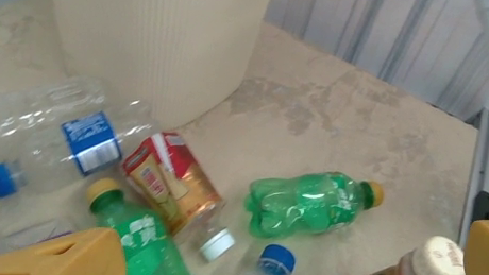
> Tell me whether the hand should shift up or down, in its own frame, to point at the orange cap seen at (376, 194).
Down
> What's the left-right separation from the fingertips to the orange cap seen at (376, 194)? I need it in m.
Right 0.098 m
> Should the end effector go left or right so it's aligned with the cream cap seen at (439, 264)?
Right
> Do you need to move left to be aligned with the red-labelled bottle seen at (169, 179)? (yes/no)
Yes
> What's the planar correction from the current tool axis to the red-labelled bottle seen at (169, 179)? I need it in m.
Left 0.112 m, then down 0.170 m
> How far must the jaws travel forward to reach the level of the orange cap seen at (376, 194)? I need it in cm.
30.1 cm
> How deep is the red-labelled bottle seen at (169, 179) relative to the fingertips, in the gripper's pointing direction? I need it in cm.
23.9 cm
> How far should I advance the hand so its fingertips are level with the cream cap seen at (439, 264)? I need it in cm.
11.8 cm
